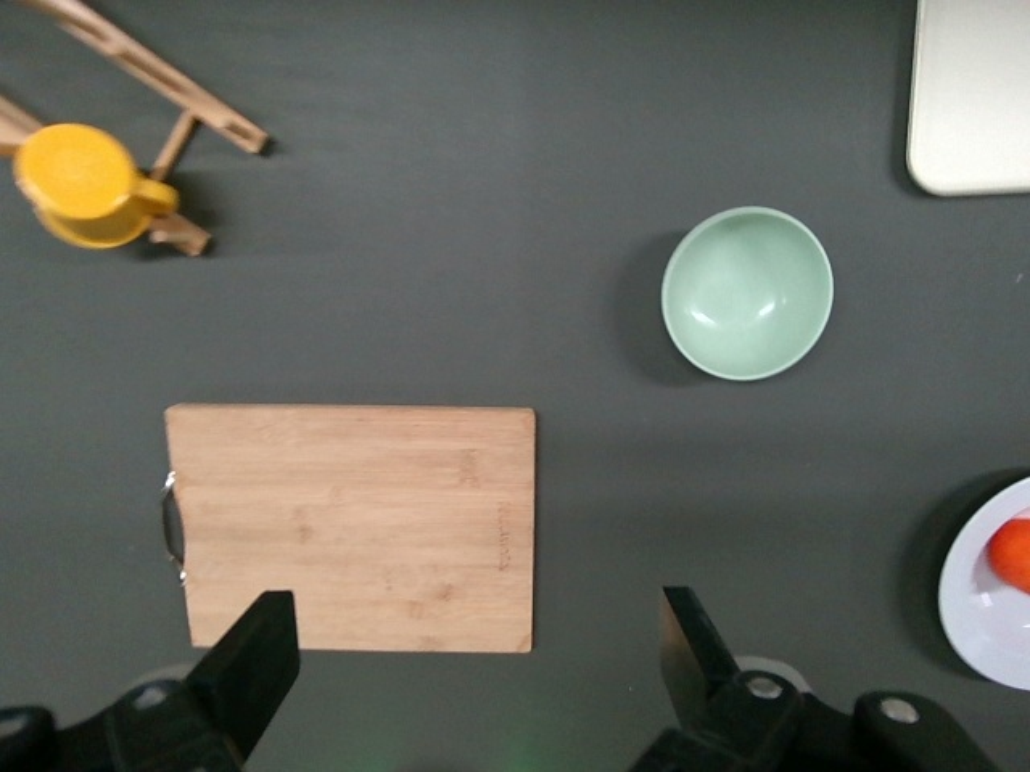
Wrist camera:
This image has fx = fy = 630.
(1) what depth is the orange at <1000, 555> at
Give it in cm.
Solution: 55.9 cm
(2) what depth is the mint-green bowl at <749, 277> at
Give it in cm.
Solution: 52.8 cm
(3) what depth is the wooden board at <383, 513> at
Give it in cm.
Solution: 57.2 cm
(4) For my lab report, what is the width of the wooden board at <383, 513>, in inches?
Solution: 12.8 in
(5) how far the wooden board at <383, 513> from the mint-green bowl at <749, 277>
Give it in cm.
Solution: 38.4 cm
